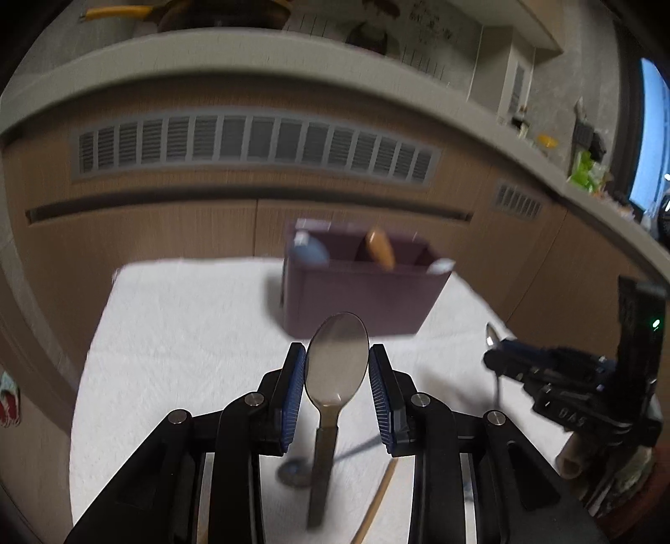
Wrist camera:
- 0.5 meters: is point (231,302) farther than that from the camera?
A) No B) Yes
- A)
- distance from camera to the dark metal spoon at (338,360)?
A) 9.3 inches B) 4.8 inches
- B)
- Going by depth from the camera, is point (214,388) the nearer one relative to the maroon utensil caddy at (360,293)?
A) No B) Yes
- B)
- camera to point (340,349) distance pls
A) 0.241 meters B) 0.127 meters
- B)
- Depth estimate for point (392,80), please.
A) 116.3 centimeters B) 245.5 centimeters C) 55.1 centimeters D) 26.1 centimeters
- D)
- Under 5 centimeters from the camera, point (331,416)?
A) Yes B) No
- B)
